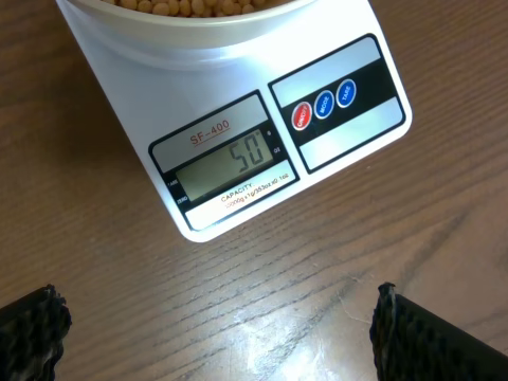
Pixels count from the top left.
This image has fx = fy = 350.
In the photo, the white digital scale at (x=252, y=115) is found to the right of the gripper.
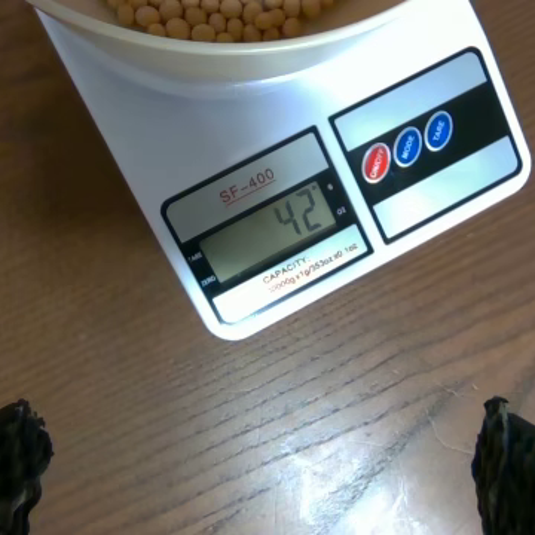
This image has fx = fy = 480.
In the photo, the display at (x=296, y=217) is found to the right of the gripper.
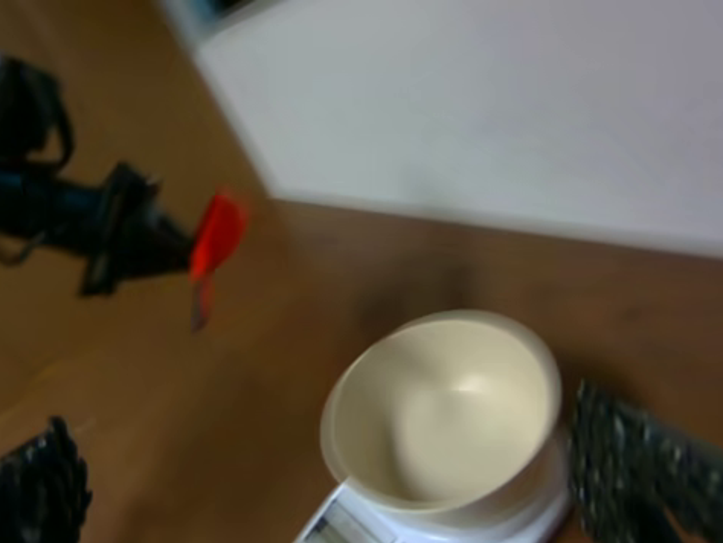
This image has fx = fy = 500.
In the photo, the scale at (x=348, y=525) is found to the right of the gripper.
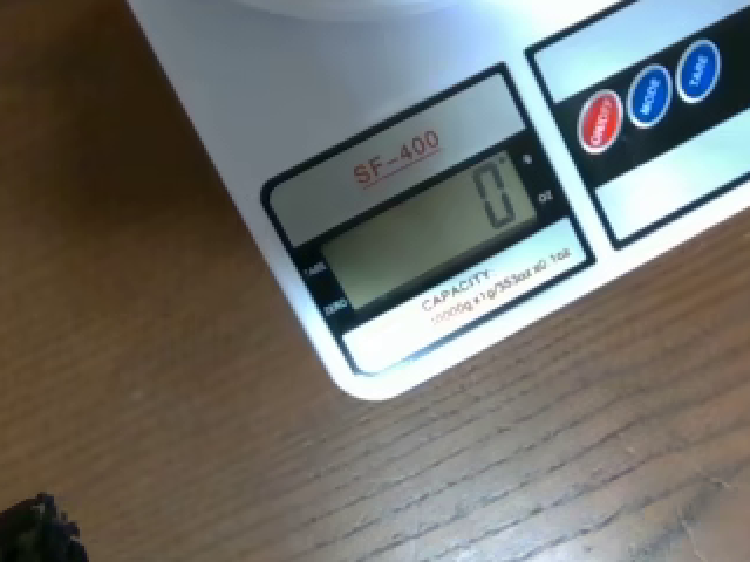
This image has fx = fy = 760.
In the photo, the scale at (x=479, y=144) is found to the right of the gripper.
